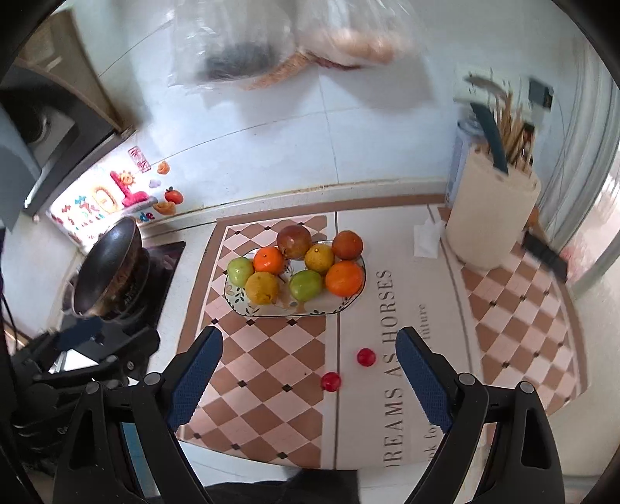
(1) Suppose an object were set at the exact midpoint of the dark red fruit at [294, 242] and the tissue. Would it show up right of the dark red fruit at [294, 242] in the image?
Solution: yes
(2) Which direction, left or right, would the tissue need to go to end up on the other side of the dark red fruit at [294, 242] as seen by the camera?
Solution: left
